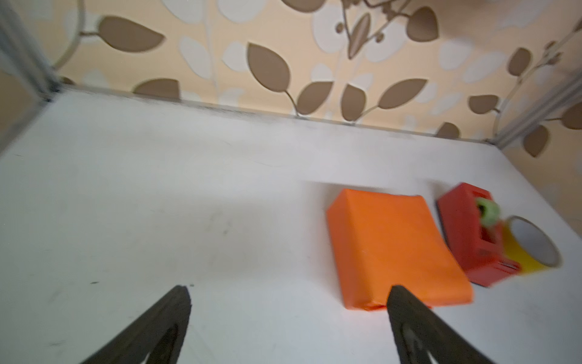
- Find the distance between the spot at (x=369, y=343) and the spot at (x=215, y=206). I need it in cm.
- 27.4 cm
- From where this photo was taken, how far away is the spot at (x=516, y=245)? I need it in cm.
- 34.8 cm
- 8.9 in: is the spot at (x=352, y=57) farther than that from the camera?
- Yes
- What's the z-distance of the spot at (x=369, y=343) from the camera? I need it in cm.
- 25.7 cm
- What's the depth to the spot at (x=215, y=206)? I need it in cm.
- 31.7 cm
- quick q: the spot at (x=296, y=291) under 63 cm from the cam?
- Yes
